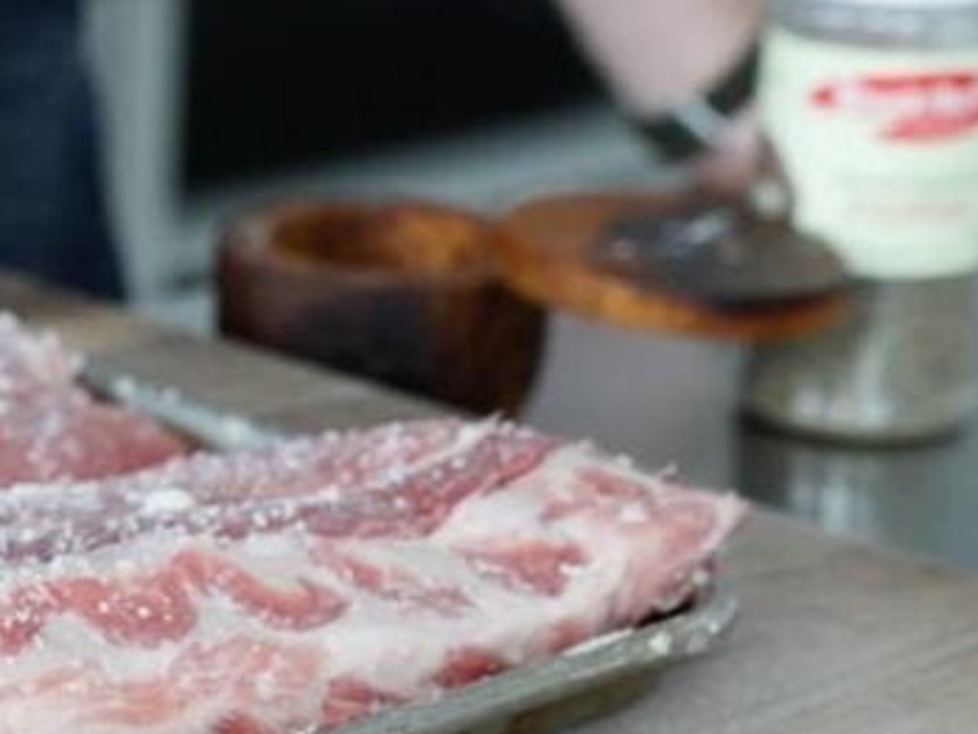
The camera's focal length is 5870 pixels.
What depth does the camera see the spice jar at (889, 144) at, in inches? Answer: Around 53.5 in.
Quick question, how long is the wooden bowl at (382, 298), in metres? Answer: Approximately 0.081 m.
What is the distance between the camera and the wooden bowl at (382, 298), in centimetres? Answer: Approximately 138.2 cm.
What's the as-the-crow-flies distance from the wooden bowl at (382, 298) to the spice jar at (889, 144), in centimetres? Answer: That's roughly 12.2 cm.
